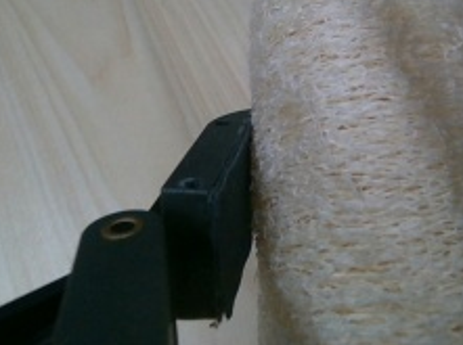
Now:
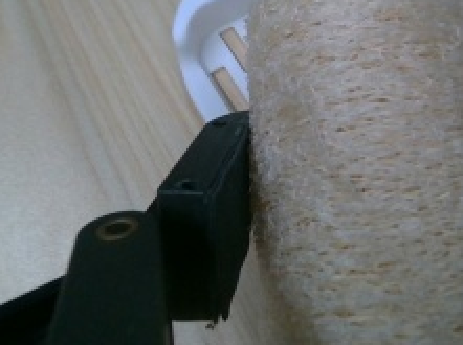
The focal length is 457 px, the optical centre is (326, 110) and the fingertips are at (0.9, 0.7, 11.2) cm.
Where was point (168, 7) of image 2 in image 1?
[245, 38]
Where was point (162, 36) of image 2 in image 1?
[242, 59]
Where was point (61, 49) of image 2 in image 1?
[172, 66]
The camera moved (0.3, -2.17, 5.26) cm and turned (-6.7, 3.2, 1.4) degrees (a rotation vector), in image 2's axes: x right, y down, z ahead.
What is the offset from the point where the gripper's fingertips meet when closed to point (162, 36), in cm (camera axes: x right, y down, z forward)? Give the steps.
In image 1: (242, 59)
Lens distortion: small
Corrected for the turn = (242, 59) rotated by (6.7, -3.2, -1.4) degrees = (211, 5)
Disparity in x = 211 - 162 = 49 px
Pixels from centre = 211 - 326 = -115 px
Depth = (focal length × move right - pixels from centre × move ahead) / disparity = (457 × 0.3 - (-115) × 5.26) / 49 = (137.1 - (-604.9)) / 49 = 742 / 49 = 15.1 cm
Right of the camera = (x - centre x) × depth / focal length = (162 - 326) × 15.1 / 457 = -5.4 cm
Down from the camera = (y - centre y) × depth / focal length = (36 - 110) × 15.1 / 457 = -2.4 cm
Offset = (right, down, depth) - fingertips = (-5.4, -2.4, 15.1) - (0.9, 0.7, 11.2) = (-6.3, -3.1, 3.9) cm
Between the fingers? no
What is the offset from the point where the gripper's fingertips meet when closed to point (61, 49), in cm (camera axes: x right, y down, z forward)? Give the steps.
In image 1: (172, 66)
Lens distortion: small
Corrected for the turn = (172, 66) rotated by (6.7, -3.2, -1.4) degrees = (138, 14)
Disparity in x = 138 - 61 = 77 px
Pixels from centre = 138 - 326 = -188 px
Depth = (focal length × move right - pixels from centre × move ahead) / disparity = (457 × 0.3 - (-188) × 5.26) / 77 = (137.1 - (-988.88)) / 77 = 1125.98 / 77 = 14.6 cm
Right of the camera = (x - centre x) × depth / focal length = (61 - 326) × 14.6 / 457 = -8.5 cm
Down from the camera = (y - centre y) × depth / focal length = (49 - 110) × 14.6 / 457 = -1.9 cm
Offset = (right, down, depth) - fingertips = (-8.5, -1.9, 14.6) - (0.9, 0.7, 11.2) = (-9.4, -2.6, 3.4) cm
Between the fingers? no
